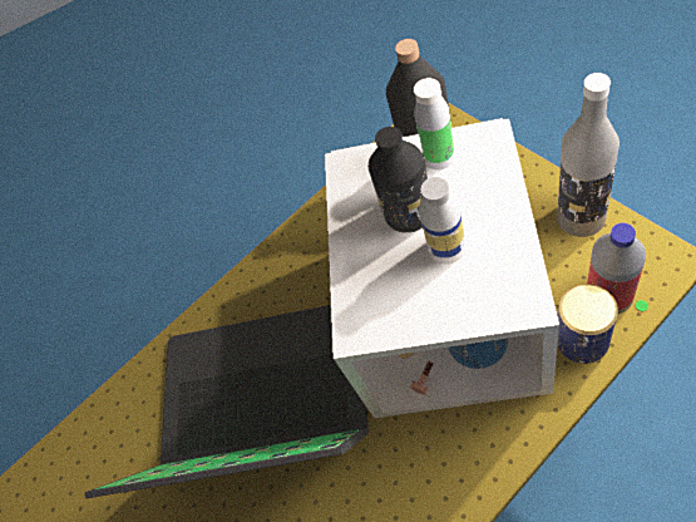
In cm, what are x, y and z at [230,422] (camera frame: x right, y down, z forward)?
(-17.5, 24.1, 99.3)

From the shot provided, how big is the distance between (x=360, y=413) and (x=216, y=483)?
9.15 inches

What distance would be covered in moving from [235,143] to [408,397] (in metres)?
1.699

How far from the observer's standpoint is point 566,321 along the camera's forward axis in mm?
845

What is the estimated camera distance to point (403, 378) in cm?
95.8

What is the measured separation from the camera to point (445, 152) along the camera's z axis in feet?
2.727

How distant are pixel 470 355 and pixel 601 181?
0.305m

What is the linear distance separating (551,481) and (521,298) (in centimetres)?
104.2

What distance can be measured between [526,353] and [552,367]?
0.109m

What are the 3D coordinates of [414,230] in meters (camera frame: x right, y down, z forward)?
(0.084, -0.039, 0.816)

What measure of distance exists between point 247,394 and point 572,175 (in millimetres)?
578

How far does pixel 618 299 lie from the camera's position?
0.901 m

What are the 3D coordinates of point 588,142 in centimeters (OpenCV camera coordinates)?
(31.8, -15.6, 84.6)

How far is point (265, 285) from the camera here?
111.7 centimetres

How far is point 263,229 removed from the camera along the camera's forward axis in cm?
220.6

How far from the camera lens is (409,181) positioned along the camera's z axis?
73.5cm

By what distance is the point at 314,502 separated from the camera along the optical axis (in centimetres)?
91.7

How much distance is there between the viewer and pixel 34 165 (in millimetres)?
2633
